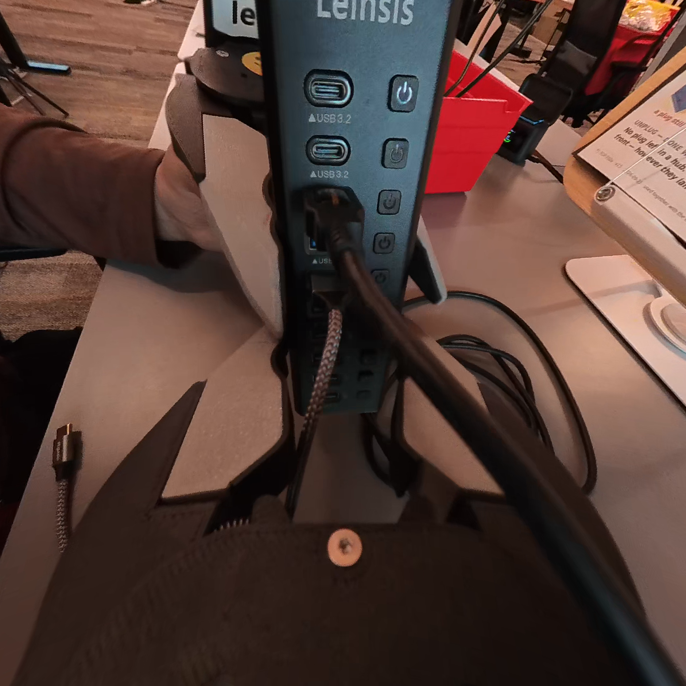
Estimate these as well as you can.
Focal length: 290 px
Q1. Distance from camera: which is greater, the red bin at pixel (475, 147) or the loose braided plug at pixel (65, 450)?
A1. red bin

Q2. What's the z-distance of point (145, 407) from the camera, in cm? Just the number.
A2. 18.3

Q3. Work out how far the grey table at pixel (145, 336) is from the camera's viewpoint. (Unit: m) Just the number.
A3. 0.211

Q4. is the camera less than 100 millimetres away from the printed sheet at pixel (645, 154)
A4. No

